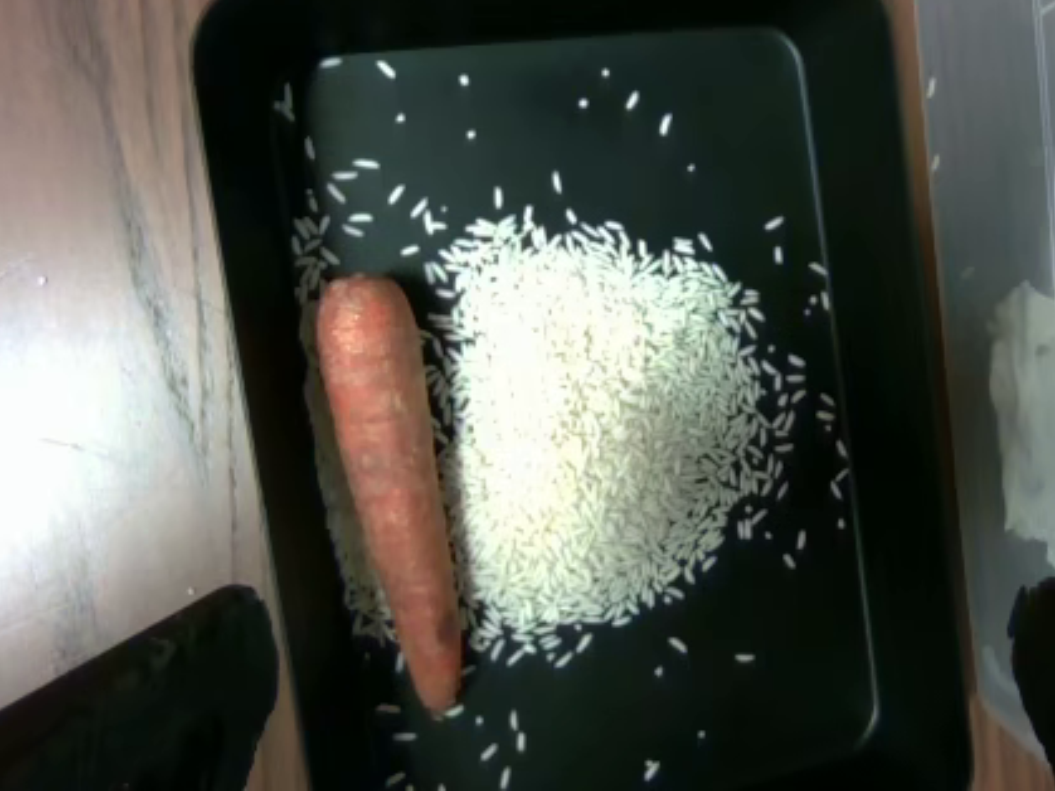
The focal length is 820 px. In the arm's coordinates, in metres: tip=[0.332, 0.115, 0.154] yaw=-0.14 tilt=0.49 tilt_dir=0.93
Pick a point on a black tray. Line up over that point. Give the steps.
Black tray: pixel (741, 31)
Where the gripper would land: (503, 433)
Offset right in the picture: about 0.076 m
Offset up in the picture: about 0.129 m
Picture right, in the arm's axes = (cos(yaw), sin(yaw)) = (cos(-0.14), sin(-0.14)) = (0.990, -0.140)
Picture up, in the arm's axes = (-sin(yaw), cos(yaw)) = (0.140, 0.990)
Move = offset right * picture right + offset up * picture up = 0.076 * (0.990, -0.140) + 0.129 * (0.140, 0.990) = (0.093, 0.117) m
Target = tip + move = (0.332, 0.115) + (0.093, 0.117) = (0.425, 0.232) m
Distance to move = sqrt(0.093^2 + 0.117^2) = 0.149 m
Lined up already (within 0.02 m)? 0.149 >= 0.02, so no
